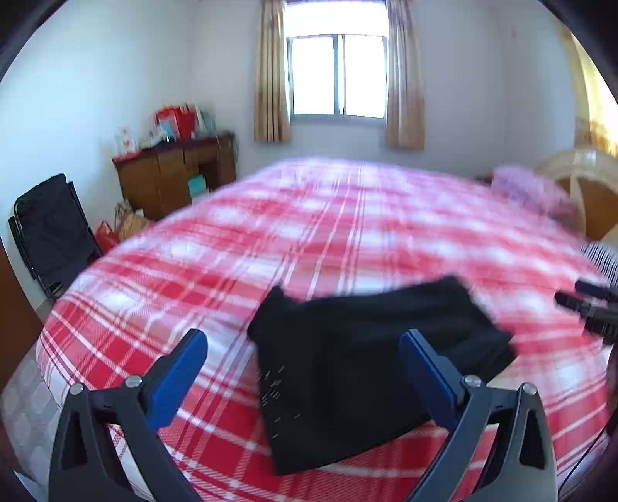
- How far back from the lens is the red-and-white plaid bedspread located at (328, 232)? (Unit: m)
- Around 0.48 meters.
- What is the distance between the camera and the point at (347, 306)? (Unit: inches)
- Somewhere near 9 inches.
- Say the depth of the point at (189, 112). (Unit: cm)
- It's about 181 centimeters away.
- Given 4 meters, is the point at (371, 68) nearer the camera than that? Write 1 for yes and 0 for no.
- 1
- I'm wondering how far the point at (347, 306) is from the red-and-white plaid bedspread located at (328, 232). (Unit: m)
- Close to 0.27 meters.
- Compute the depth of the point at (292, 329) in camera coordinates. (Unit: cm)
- Roughly 21 centimeters.
